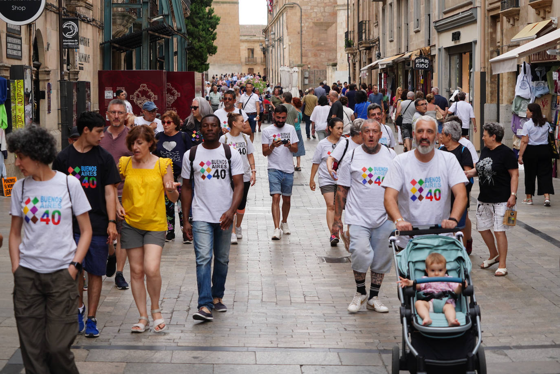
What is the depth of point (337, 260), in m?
9.30
